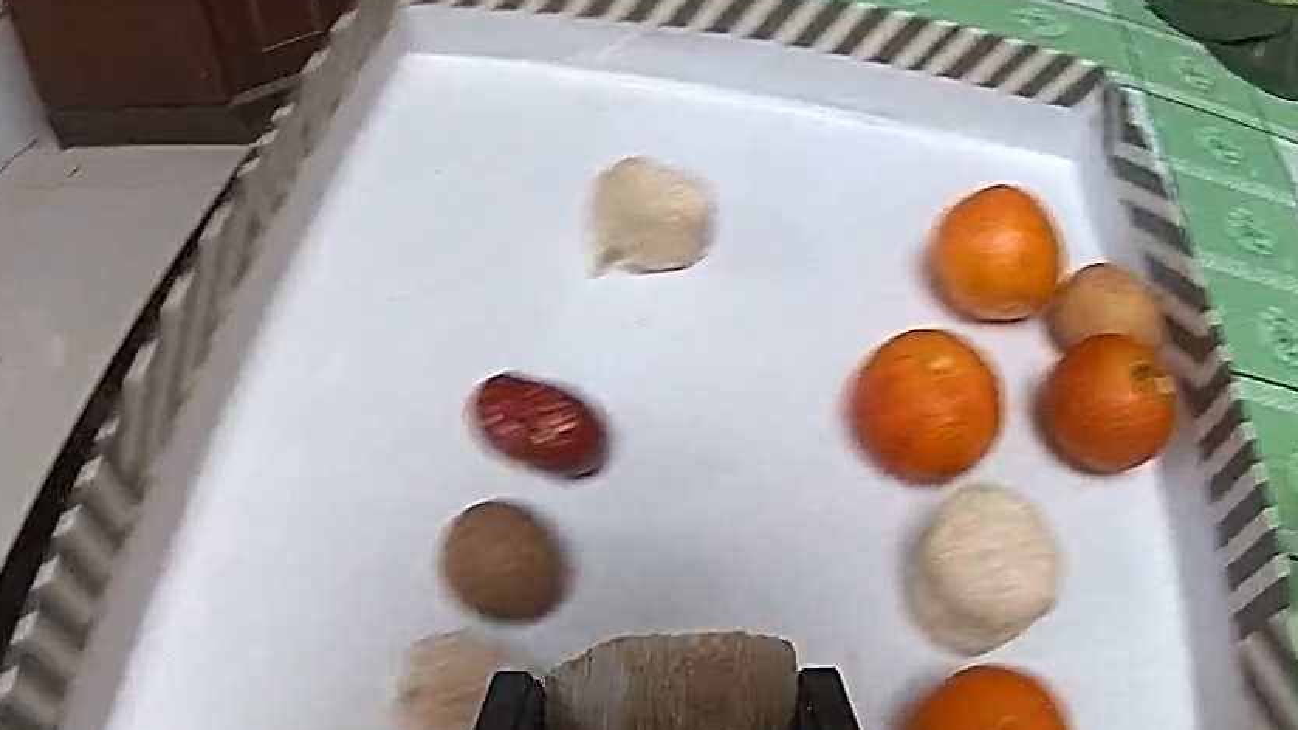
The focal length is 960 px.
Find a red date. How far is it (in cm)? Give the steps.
Location: (539, 425)
Opposite edges: (471, 402), (606, 447)
Apparent size = √((606 - 471)² + (447 - 402)²) = 142 px
Real size ≈ 2.8 cm
Depth = focal length · real size / apparent size = 960 · 2.8 / 142 = 18.9 cm
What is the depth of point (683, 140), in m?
0.262
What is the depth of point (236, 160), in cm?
140.8
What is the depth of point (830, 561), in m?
0.190
